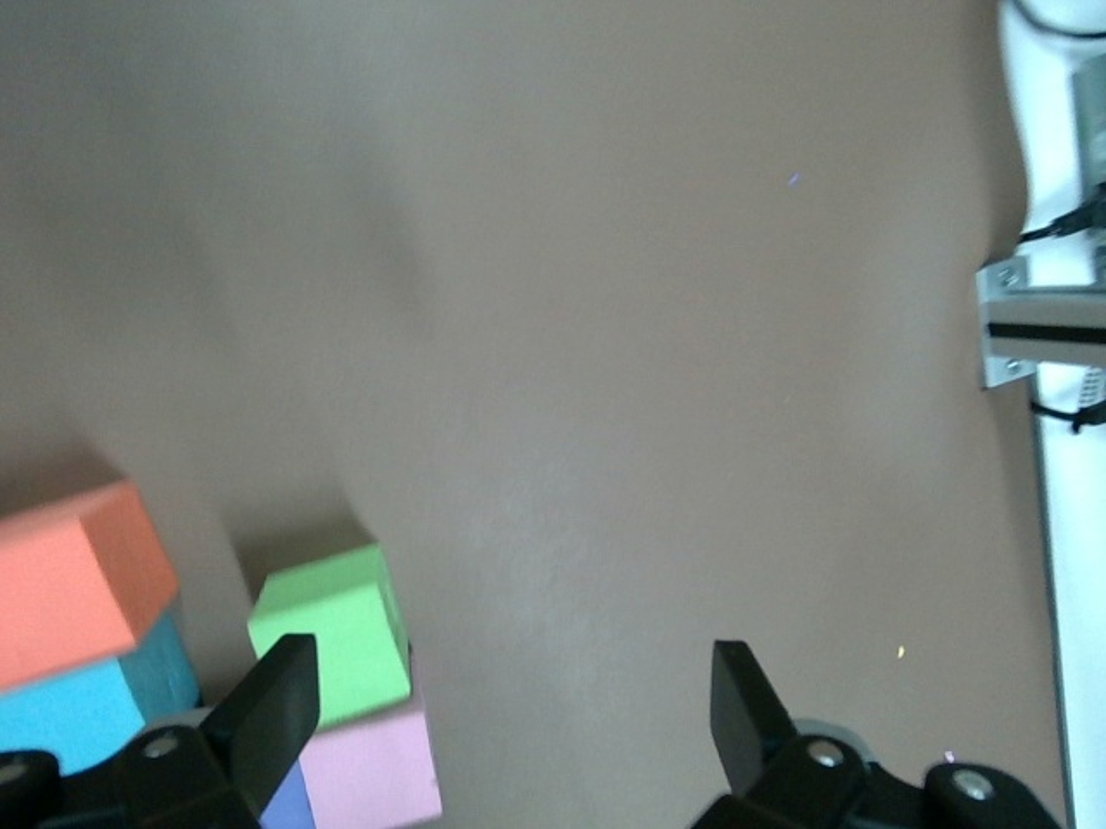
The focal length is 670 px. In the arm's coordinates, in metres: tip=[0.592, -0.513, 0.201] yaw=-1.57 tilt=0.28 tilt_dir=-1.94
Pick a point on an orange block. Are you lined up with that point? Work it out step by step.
Orange block: at (87, 570)
Where the gripper would land: (440, 470)
Gap right in the image ≈ -0.150 m
Gap up in the image ≈ -0.015 m
Image right, in the arm's axes = (cos(yaw), sin(yaw)) = (cos(-1.57), sin(-1.57)) = (0.001, -1.000)
Image up, in the arm's axes = (-sin(yaw), cos(yaw)) = (1.000, 0.001)
Move = gap right × image right + gap up × image up = -0.150 × (0.001, -1.000) + (-0.015) × (1.000, 0.001) = (-0.015, 0.150) m
Goal = tip + move = (0.592, -0.513) + (-0.015, 0.150) = (0.577, -0.363) m
Distance to move = √((-0.015)² + 0.150²) = 0.151 m
Lined up (within 0.02 m)? 0.151 ≥ 0.02, so no
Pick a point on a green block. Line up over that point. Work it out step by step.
Green block: at (339, 600)
Where the gripper would land: (440, 470)
Gap right in the image ≈ -0.052 m
Gap up in the image ≈ -0.039 m
Image right, in the arm's axes = (cos(yaw), sin(yaw)) = (cos(-1.57), sin(-1.57)) = (0.001, -1.000)
Image up, in the arm's axes = (-sin(yaw), cos(yaw)) = (1.000, 0.001)
Move = gap right × image right + gap up × image up = -0.052 × (0.001, -1.000) + (-0.039) × (1.000, 0.001) = (-0.039, 0.052) m
Goal = tip + move = (0.592, -0.513) + (-0.039, 0.052) = (0.553, -0.461) m
Distance to move = √((-0.039)² + 0.052²) = 0.065 m
Lined up before the move (within 0.02 m)? 0.065 ≥ 0.02, so no
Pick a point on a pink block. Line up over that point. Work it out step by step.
Pink block: at (370, 776)
Where the gripper would land: (440, 470)
Gap right in the image ≈ -0.046 m
Gap up in the image ≈ -0.133 m
Image right, in the arm's axes = (cos(yaw), sin(yaw)) = (cos(-1.57), sin(-1.57)) = (0.001, -1.000)
Image up, in the arm's axes = (-sin(yaw), cos(yaw)) = (1.000, 0.001)
Move = gap right × image right + gap up × image up = -0.046 × (0.001, -1.000) + (-0.133) × (1.000, 0.001) = (-0.133, 0.046) m
Goal = tip + move = (0.592, -0.513) + (-0.133, 0.046) = (0.459, -0.467) m
Distance to move = √((-0.133)² + 0.046²) = 0.141 m
Lined up before the move (within 0.02 m)? 0.141 ≥ 0.02, so no
